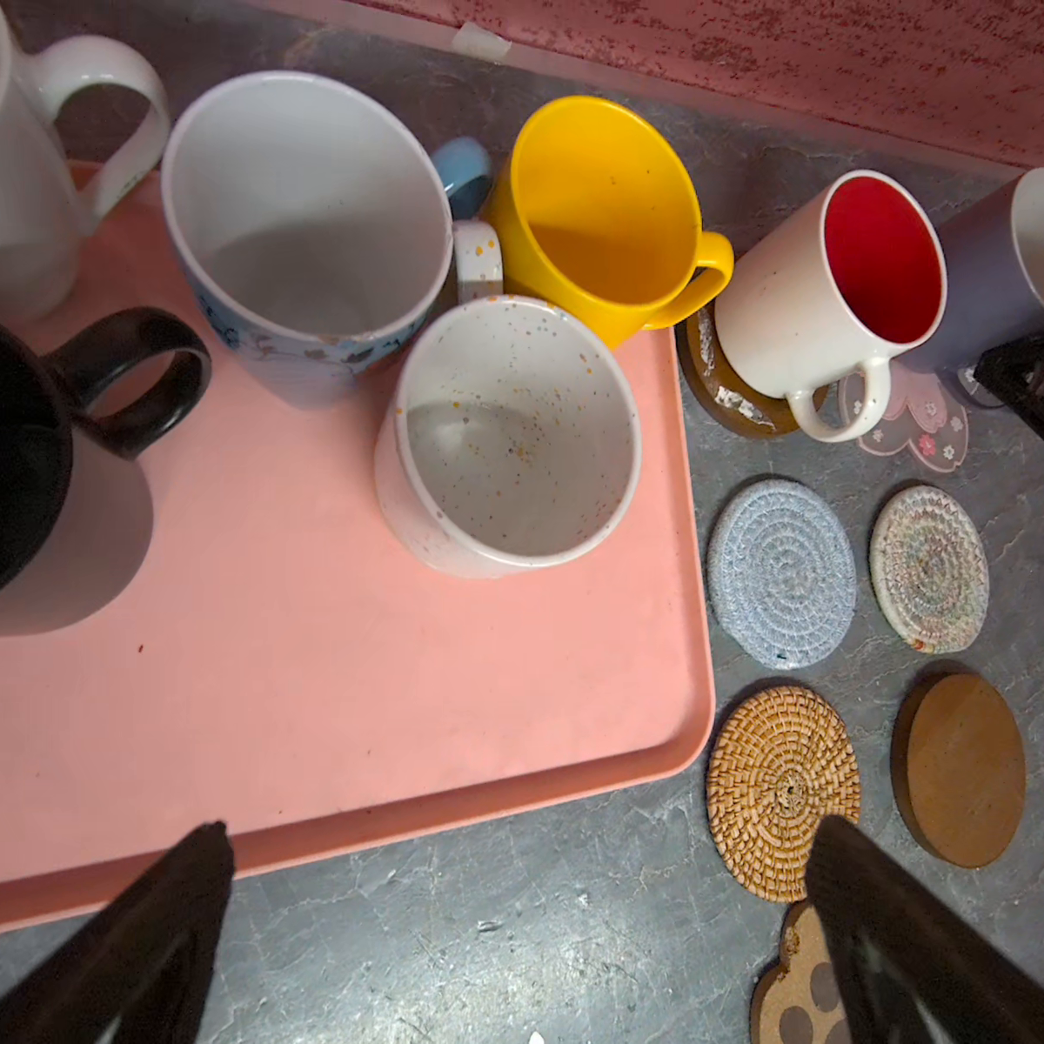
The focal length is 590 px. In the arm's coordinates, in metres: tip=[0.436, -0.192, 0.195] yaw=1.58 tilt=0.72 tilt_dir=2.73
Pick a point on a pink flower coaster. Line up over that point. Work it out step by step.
Pink flower coaster: pixel (916, 433)
Going straight down, the gripper lands at: (376, 716)
Offset right in the image ~ 0.359 m
Offset up in the image ~ 0.159 m
Image right, in the arm's axes = (cos(yaw), sin(yaw)) = (cos(1.58), sin(1.58)) = (-0.009, 1.000)
Image up, in the arm's axes = (-sin(yaw), cos(yaw)) = (-1.000, -0.009)
Move = offset right * image right + offset up * image up = 0.359 * (-0.009, 1.000) + 0.159 * (-1.000, -0.009) = (-0.162, 0.358) m
Target = tip + move = (0.436, -0.192) + (-0.162, 0.358) = (0.274, 0.166) m
Length of the move = sqrt((-0.162)**2 + 0.358**2) = 0.393 m
Already lined up (within 0.02 m)? 0.393 >= 0.02, so no
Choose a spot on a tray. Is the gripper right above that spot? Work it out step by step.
Tray: pixel (324, 723)
Going straight down, the gripper lands at: (376, 716)
Offset right in the image ~ -0.022 m
Offset up in the image ~ -0.002 m
Image right, in the arm's axes = (cos(yaw), sin(yaw)) = (cos(1.58), sin(1.58)) = (-0.009, 1.000)
Image up, in the arm's axes = (-sin(yaw), cos(yaw)) = (-1.000, -0.009)
Move = offset right * image right + offset up * image up = -0.022 * (-0.009, 1.000) + (-0.002) * (-1.000, -0.009) = (0.002, -0.022) m
Target = tip + move = (0.436, -0.192) + (0.002, -0.022) = (0.438, -0.214) m
Length of the move = sqrt(0.002**2 + (-0.022)**2) = 0.022 m
Lined up (within 0.02 m)? 0.022 >= 0.02, so no
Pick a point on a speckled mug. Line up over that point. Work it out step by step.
Speckled mug: pixel (510, 433)
Going straight down, the gripper lands at: (376, 716)
Offset right in the image ~ 0.058 m
Offset up in the image ~ 0.123 m
Image right, in the arm's axes = (cos(yaw), sin(yaw)) = (cos(1.58), sin(1.58)) = (-0.009, 1.000)
Image up, in the arm's axes = (-sin(yaw), cos(yaw)) = (-1.000, -0.009)
Move = offset right * image right + offset up * image up = 0.058 * (-0.009, 1.000) + 0.123 * (-1.000, -0.009) = (-0.124, 0.057) m
Target = tip + move = (0.436, -0.192) + (-0.124, 0.057) = (0.312, -0.135) m
Length of the move = sqrt((-0.124)**2 + 0.057**2) = 0.136 m
Already lined up (within 0.02 m)? 0.136 >= 0.02, so no
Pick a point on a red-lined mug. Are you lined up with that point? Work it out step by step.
Red-lined mug: pixel (829, 298)
Going straight down, the gripper lands at: (376, 716)
Offset right in the image ~ 0.187 m
Offset up in the image ~ 0.174 m
Image right, in the arm's axes = (cos(yaw), sin(yaw)) = (cos(1.58), sin(1.58)) = (-0.009, 1.000)
Image up, in the arm's axes = (-sin(yaw), cos(yaw)) = (-1.000, -0.009)
Move = offset right * image right + offset up * image up = 0.187 * (-0.009, 1.000) + 0.174 * (-1.000, -0.009) = (-0.176, 0.185) m
Target = tip + move = (0.436, -0.192) + (-0.176, 0.185) = (0.260, -0.007) m
Length of the move = sqrt((-0.176)**2 + 0.185**2) = 0.255 m
Lined up (within 0.02 m)? 0.255 >= 0.02, so no
